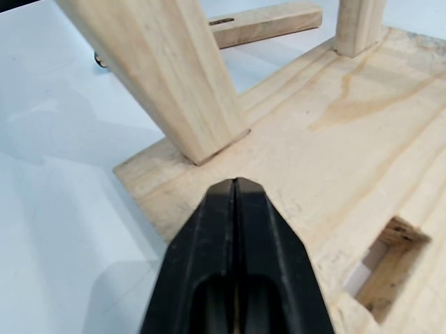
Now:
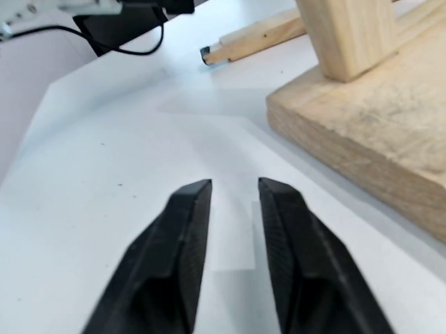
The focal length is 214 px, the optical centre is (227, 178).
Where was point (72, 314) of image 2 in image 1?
out of view
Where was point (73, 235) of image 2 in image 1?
out of view
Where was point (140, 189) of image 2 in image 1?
out of view
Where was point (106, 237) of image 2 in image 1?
out of view
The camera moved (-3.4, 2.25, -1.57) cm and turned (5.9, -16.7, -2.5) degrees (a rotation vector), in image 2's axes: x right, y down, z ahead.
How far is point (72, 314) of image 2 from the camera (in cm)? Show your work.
In image 1: out of view, so can't triangulate
Depth by eye ≈ 9.9 cm
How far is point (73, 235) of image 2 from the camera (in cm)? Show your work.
In image 1: out of view, so can't triangulate
Depth by eye ≈ 13.5 cm
